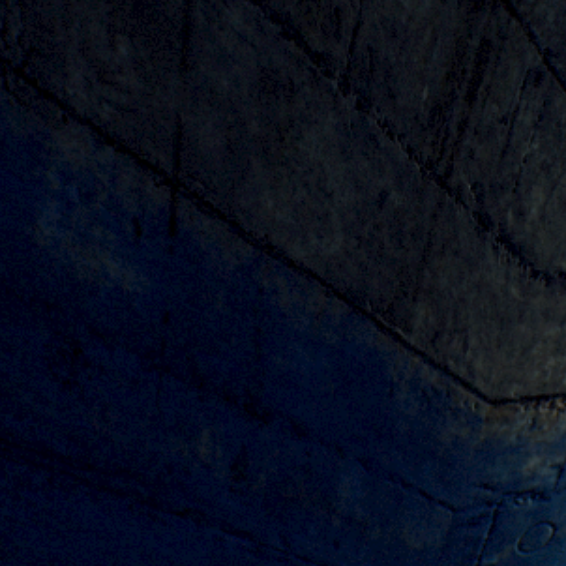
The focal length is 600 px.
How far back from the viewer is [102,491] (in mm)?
1225

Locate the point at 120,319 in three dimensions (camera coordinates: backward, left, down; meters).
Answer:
(-1.03, 0.25, 0.05)

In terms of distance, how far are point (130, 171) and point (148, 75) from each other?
144 millimetres

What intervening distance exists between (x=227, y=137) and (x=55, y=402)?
53 centimetres

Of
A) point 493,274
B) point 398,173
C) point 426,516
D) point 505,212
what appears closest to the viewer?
point 398,173

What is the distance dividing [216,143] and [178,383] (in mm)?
446

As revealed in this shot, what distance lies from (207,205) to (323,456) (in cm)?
63

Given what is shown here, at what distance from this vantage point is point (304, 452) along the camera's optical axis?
1.29 metres

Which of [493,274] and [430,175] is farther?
[493,274]

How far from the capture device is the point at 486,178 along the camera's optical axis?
102cm

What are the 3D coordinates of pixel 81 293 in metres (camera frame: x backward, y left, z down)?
(-0.99, 0.30, 0.00)

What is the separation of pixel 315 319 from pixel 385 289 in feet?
0.45

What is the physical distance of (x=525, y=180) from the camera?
1.03 meters

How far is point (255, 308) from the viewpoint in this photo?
42.1 inches

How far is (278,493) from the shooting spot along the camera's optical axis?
1.34m

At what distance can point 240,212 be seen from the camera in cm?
96

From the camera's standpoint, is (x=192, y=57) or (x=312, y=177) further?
(x=312, y=177)

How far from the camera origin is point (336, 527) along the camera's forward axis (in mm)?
1448

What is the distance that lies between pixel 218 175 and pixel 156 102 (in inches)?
5.6

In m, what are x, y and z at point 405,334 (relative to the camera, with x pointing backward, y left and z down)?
(-1.18, -0.24, 0.09)

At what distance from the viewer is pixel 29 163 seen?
0.86 m

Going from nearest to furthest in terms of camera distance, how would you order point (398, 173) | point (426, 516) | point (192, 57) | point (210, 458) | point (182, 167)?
point (192, 57) < point (182, 167) < point (398, 173) < point (210, 458) < point (426, 516)

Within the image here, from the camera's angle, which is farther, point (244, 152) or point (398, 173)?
point (398, 173)
